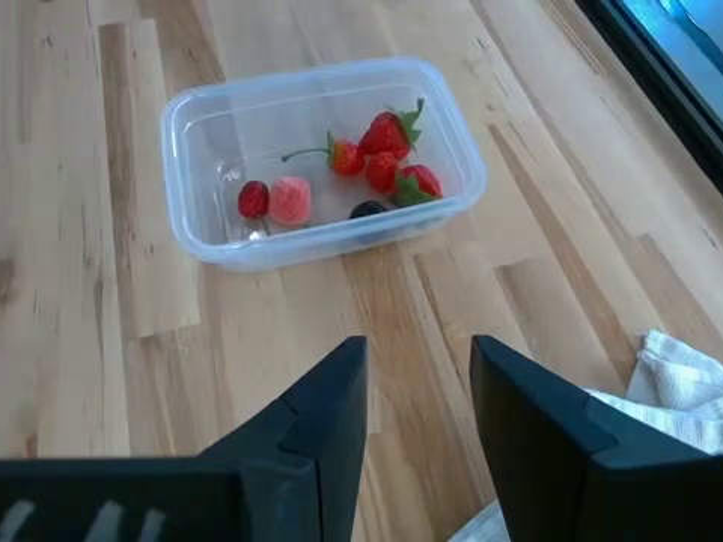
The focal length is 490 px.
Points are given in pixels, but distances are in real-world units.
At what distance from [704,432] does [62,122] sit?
17.13 inches

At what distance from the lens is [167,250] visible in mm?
303

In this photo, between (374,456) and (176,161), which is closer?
(374,456)

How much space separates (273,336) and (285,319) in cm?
1.2

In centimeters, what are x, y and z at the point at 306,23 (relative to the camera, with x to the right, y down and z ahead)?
(-4.6, -20.7, 40.9)

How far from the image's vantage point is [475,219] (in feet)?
1.067

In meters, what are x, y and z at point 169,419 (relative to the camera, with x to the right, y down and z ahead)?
(-0.100, 0.077, 0.256)

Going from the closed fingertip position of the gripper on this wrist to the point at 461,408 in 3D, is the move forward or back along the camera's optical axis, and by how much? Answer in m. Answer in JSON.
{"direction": "forward", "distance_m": 0.157}

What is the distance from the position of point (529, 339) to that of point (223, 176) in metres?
0.222

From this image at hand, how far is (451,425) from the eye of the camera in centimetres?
26.1

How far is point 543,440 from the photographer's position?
68 mm

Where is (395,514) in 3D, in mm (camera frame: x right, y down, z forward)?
(17, 121, 240)

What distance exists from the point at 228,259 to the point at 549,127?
0.261 metres

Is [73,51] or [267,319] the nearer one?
[267,319]

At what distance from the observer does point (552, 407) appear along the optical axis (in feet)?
0.227

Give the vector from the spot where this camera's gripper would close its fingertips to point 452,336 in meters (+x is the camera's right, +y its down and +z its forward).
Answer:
(0.040, 0.019, 0.177)

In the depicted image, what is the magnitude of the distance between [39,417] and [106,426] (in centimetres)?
3.5

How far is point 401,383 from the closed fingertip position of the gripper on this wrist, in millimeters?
168

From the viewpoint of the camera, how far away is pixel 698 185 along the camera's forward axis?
350 mm

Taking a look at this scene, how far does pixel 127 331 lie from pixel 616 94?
1.311 feet

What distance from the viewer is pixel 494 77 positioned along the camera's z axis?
1.283ft

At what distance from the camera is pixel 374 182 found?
0.327m

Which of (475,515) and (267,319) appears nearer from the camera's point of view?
(475,515)

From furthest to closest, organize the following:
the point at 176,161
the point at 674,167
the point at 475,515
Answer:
the point at 674,167 → the point at 176,161 → the point at 475,515

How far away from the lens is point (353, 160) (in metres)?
0.326

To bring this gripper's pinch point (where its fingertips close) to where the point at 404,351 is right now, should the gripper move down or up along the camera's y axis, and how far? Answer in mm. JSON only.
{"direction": "down", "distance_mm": 27}

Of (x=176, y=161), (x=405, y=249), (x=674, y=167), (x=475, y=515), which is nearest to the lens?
(x=475, y=515)
